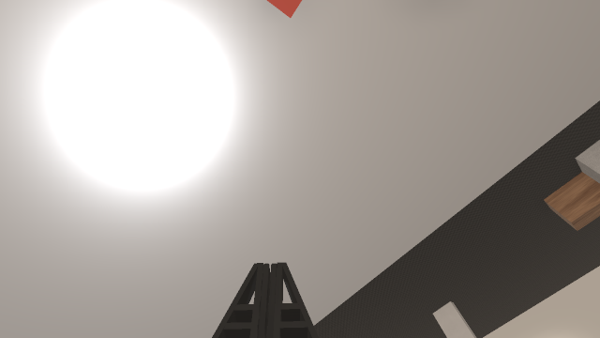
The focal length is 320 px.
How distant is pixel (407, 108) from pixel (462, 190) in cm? approx. 19.9cm
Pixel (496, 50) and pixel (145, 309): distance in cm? approx. 55.5cm
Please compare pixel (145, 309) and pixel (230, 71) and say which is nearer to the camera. pixel (230, 71)
